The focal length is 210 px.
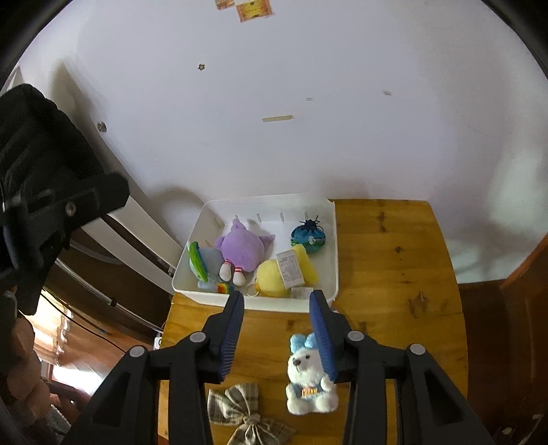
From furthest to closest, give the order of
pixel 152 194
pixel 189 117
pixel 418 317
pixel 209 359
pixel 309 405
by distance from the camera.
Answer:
pixel 152 194 → pixel 189 117 → pixel 418 317 → pixel 309 405 → pixel 209 359

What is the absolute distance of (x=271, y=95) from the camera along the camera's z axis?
1.176 feet

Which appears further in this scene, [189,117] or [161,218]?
[161,218]

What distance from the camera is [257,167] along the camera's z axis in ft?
1.689

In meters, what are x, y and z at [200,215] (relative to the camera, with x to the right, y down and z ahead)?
(-0.176, -0.050, 0.484)

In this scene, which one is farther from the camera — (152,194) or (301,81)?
(152,194)

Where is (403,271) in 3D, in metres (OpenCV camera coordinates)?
(0.268, 0.073, 0.369)

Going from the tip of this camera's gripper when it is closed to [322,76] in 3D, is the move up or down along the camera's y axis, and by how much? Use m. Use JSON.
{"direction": "up", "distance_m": 0.341}

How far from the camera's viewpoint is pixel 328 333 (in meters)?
0.080

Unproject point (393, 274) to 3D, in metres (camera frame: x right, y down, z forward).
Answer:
(0.243, 0.076, 0.373)

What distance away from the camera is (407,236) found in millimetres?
415

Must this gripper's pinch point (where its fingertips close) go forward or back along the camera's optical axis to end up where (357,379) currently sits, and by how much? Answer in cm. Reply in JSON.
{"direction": "back", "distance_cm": 7.6}

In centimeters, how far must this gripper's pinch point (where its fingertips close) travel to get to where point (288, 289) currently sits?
23.4

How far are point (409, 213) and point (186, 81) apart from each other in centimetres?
61.6

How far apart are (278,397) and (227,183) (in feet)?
1.743

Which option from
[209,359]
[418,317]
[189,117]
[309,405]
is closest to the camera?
[209,359]

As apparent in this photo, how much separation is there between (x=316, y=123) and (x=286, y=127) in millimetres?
67

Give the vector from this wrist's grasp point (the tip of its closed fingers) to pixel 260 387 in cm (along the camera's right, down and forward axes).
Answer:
(-2.3, 21.8, 16.0)

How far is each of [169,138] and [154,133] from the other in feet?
0.169

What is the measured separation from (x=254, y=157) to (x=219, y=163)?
10.3 centimetres

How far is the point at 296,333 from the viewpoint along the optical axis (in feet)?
1.135

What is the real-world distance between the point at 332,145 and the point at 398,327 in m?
0.399

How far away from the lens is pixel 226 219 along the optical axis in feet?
1.783

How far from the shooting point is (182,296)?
457 mm

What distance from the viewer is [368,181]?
48.0cm

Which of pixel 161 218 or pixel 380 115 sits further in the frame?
pixel 161 218

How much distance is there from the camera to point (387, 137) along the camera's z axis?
1.234ft
